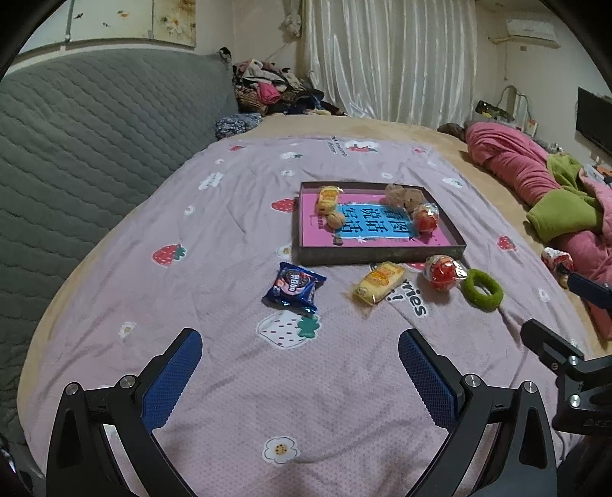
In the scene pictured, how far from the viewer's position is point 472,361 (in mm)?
218

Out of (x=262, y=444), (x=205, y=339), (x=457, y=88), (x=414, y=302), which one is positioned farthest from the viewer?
(x=457, y=88)

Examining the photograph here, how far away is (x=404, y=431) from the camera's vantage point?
0.174 m

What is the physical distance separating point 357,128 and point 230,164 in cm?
81.9

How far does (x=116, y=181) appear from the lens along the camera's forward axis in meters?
0.480

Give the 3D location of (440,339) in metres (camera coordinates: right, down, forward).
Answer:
(0.175, 0.098, 0.251)

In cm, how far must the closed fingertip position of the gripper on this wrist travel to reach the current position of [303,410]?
13.5

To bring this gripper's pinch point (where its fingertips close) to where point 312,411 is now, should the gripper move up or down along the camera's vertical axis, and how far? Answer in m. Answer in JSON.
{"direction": "down", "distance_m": 0.114}

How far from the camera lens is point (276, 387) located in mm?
221

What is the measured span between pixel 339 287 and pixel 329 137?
0.775 m

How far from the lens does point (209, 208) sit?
49.0cm

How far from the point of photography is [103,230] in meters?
0.441

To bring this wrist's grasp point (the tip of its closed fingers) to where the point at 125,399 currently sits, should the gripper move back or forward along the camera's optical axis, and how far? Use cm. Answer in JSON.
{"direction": "back", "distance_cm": 7.9}

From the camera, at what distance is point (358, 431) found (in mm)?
182

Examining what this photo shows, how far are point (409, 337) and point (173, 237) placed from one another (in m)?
0.437

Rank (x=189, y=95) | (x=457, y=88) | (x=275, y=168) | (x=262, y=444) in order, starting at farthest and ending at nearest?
(x=457, y=88)
(x=189, y=95)
(x=275, y=168)
(x=262, y=444)

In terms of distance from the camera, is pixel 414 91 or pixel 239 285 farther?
pixel 414 91

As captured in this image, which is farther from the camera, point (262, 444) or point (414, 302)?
point (414, 302)

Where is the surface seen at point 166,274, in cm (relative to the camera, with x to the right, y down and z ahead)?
(-22.0, 2.0, 33.8)

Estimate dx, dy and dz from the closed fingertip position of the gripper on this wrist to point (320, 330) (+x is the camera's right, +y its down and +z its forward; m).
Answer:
(0.022, 0.048, 0.146)

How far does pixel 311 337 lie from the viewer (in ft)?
0.882

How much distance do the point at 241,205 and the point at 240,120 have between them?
3.051 ft

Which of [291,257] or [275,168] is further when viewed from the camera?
[275,168]

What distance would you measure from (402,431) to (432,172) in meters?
0.730

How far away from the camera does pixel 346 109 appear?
6.788 ft

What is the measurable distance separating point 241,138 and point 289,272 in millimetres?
960

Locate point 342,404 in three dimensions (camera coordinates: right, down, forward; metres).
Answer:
(0.041, 0.144, 0.205)
